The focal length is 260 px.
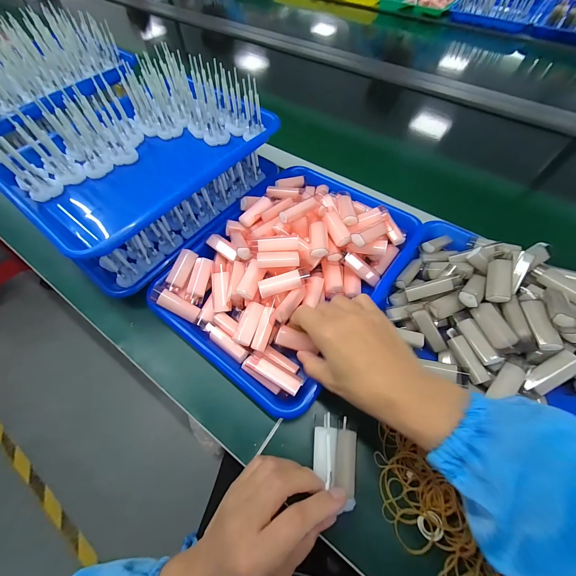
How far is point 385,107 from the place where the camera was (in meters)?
1.426

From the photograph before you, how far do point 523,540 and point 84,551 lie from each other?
3.620 feet

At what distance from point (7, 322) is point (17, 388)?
0.280 metres

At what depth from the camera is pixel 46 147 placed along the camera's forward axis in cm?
33.4

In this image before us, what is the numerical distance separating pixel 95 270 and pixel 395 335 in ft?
1.308

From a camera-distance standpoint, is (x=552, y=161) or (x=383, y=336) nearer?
(x=383, y=336)

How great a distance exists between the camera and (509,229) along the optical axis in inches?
54.69

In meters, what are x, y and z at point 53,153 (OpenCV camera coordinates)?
(-0.301, -0.173, 0.336)

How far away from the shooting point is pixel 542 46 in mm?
757

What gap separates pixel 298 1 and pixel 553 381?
1.437 meters

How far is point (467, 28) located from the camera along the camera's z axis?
2.710ft

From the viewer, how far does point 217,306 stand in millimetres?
328

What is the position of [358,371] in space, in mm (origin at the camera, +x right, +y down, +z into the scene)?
(57, 68, 212)

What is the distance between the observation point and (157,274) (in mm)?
345

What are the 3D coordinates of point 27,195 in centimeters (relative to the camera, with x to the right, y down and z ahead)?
(-33.5, -12.0, 33.7)

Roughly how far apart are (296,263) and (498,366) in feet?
0.793

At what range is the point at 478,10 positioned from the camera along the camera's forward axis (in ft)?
2.583

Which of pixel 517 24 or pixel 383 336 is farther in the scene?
pixel 517 24

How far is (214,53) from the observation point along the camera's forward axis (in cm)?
180.6

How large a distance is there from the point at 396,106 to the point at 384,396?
1.668 meters

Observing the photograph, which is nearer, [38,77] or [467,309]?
[467,309]

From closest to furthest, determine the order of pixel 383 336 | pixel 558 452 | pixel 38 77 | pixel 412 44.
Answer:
pixel 558 452 < pixel 383 336 < pixel 38 77 < pixel 412 44

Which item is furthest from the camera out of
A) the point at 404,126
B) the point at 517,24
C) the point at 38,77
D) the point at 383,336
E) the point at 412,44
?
the point at 404,126
